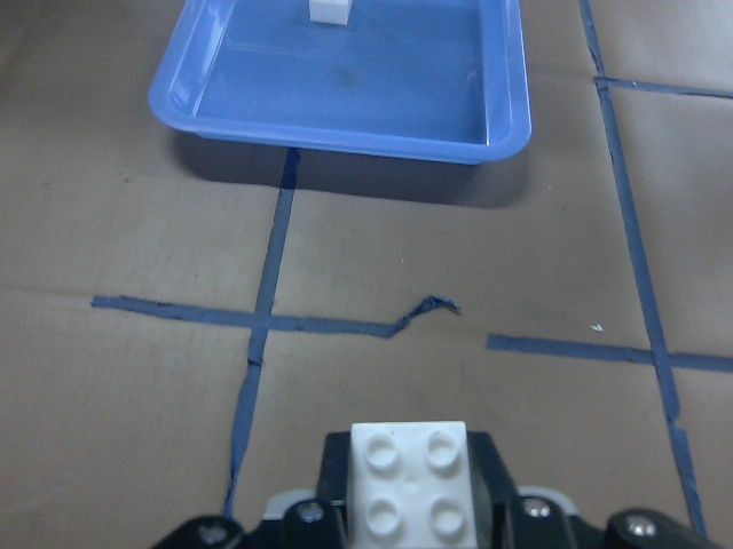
> Where along the depth axis is the point at (62, 523), counting from the camera?
About 26.0 centimeters
> Camera distance of the point at (29, 195)?
About 35.7 centimeters
> Measure the point at (515, 444) to the point at (700, 165), straight line.
About 26.9 centimeters
